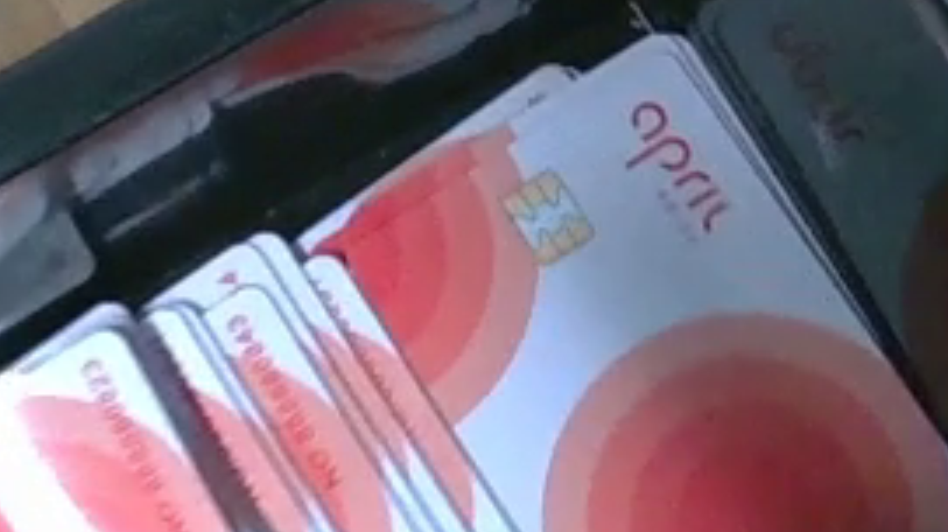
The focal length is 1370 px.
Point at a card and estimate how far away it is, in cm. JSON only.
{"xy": [606, 299], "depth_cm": 18.5}
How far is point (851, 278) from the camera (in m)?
0.181
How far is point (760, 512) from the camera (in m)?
0.181
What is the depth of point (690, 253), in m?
0.185
